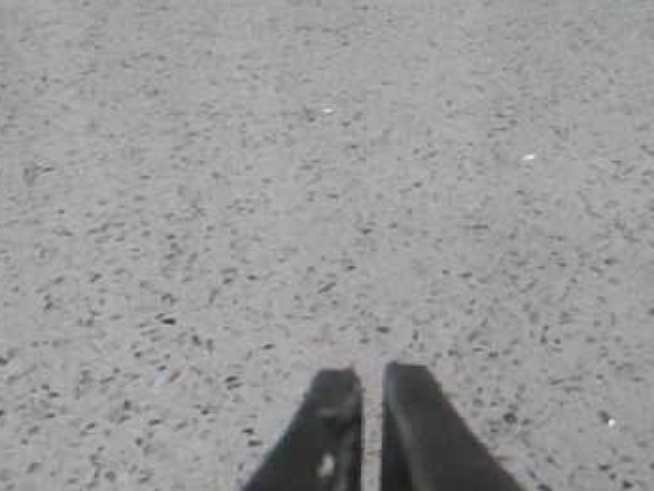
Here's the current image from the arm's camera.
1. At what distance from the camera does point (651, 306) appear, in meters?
~0.203 meters
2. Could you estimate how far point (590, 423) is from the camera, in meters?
~0.176 meters
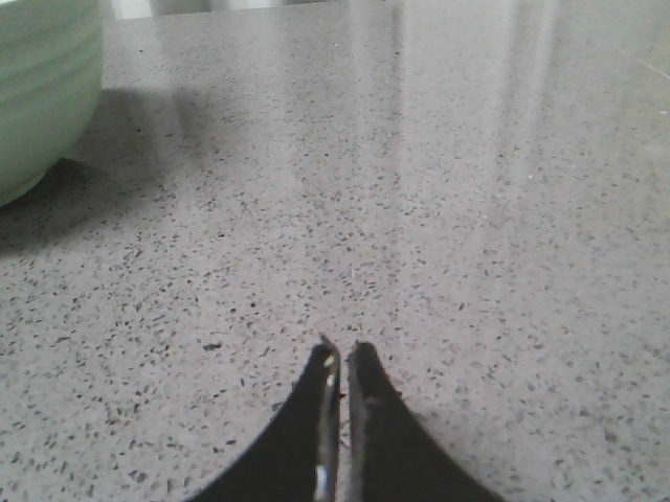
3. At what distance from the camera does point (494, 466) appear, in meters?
~0.137 meters
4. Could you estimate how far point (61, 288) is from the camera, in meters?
~0.203 meters
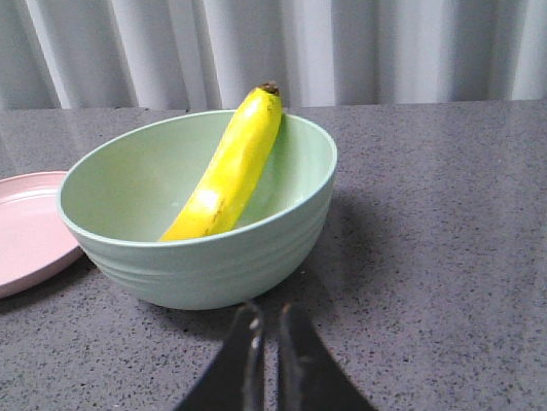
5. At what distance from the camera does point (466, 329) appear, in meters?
~0.323 meters
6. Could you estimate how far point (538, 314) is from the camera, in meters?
~0.327 meters
